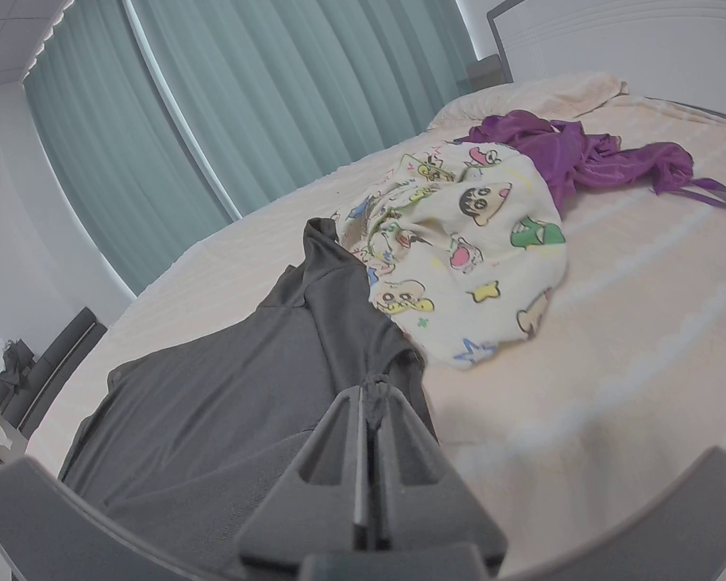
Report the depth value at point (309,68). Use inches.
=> Approximately 40.3 in.
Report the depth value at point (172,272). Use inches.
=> Approximately 38.9 in.
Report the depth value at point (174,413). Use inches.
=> Approximately 9.3 in.
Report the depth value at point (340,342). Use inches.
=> Approximately 8.3 in.
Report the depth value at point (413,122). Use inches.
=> Approximately 49.3 in.
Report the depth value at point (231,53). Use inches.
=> Approximately 36.1 in.
